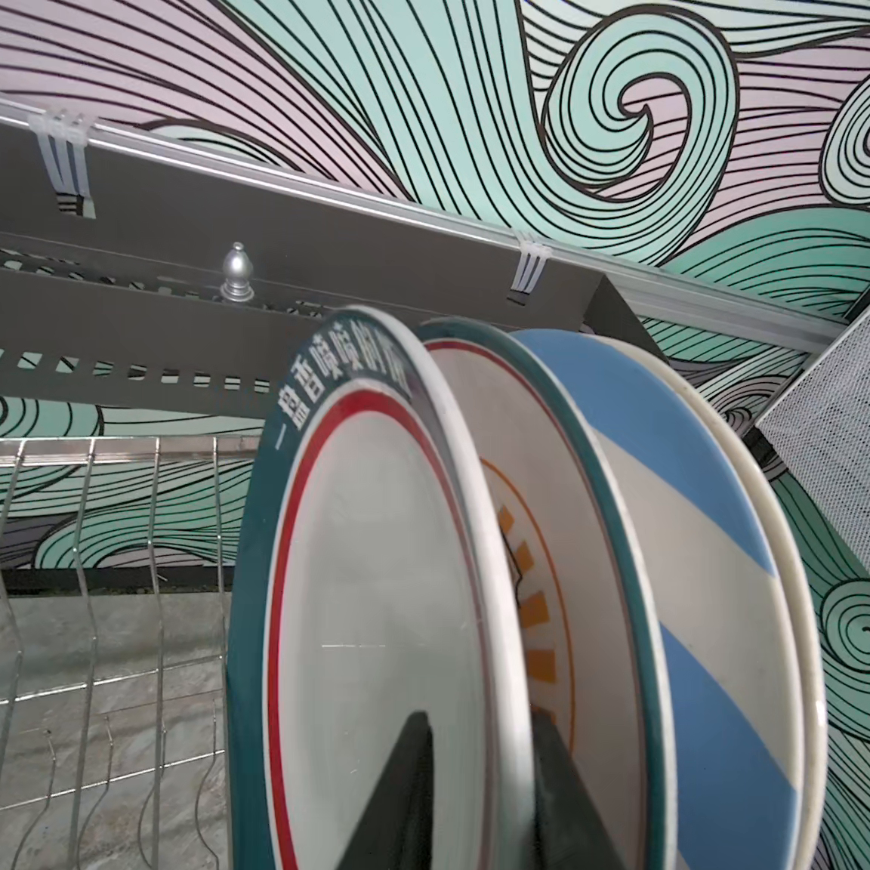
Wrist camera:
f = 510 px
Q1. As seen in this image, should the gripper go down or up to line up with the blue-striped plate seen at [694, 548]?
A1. up

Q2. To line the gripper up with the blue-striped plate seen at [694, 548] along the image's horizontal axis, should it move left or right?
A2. right

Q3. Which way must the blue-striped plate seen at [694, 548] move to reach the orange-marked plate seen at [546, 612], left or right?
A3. left

